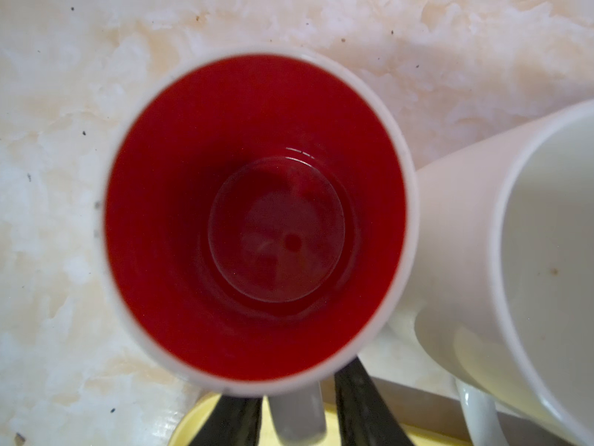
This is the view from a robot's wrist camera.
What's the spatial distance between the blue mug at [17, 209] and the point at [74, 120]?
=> No blue mug visible.
If I drew a straight line from the point at [111, 352] to the point at [152, 65], how long would it be?
=> About 159 mm.
At which pixel can you see the red mug, and how far away, in mm?
=> [257, 216], 127 mm
Find the distance between the point at [55, 23] and the camera.
=> About 155 mm.
